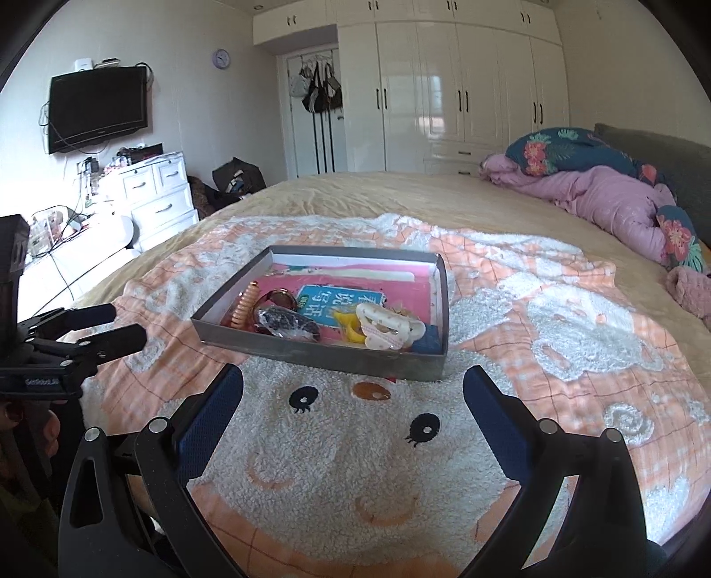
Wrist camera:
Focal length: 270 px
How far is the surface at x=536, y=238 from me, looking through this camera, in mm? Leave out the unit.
532

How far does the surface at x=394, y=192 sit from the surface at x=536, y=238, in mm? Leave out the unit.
663

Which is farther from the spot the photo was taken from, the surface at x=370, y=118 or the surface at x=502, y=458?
surface at x=370, y=118

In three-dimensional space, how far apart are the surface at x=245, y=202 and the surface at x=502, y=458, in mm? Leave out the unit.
1177

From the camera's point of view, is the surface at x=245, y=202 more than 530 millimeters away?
yes

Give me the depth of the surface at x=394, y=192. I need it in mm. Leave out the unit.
1068

